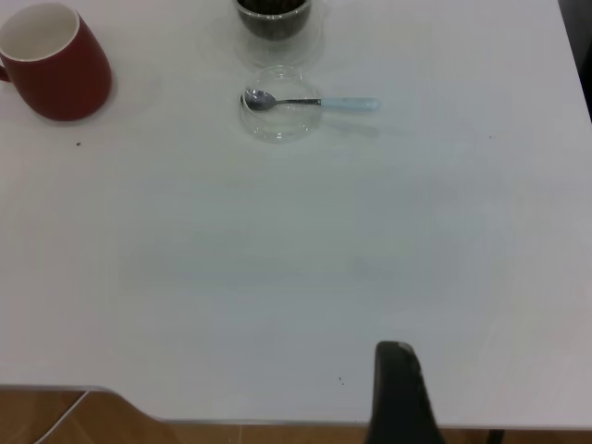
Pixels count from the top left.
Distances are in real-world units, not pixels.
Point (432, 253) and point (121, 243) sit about 28 centimeters from each other.
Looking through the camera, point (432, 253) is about 50 centimeters away.
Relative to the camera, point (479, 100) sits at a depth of 57 centimeters.
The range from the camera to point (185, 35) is 64 centimeters.
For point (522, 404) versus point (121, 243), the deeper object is point (121, 243).
